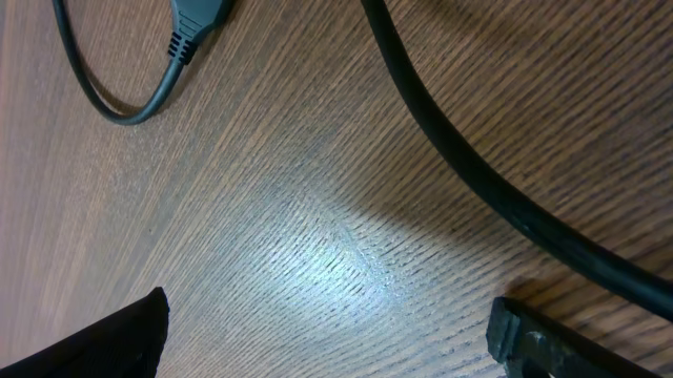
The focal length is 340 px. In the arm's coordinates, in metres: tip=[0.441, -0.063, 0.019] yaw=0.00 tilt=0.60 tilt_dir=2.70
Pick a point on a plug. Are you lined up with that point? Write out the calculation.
Plug: at (195, 27)
Going straight down, the gripper lands at: (377, 274)
Offset right in the image ~ -0.076 m
Offset up in the image ~ 0.088 m
Image right, in the arm's axes = (cos(yaw), sin(yaw)) = (cos(0.00), sin(0.00)) = (1.000, 0.000)
Image up, in the arm's axes = (-sin(yaw), cos(yaw)) = (0.000, 1.000)
Move = offset right * image right + offset up * image up = -0.076 * (1.000, 0.000) + 0.088 * (0.000, 1.000) = (-0.076, 0.088) m
Target = tip + move = (0.441, -0.063) + (-0.076, 0.088) = (0.365, 0.025) m
Length of the move = sqrt((-0.076)**2 + 0.088**2) = 0.116 m
Lined up (within 0.02 m)? 0.116 >= 0.02, so no
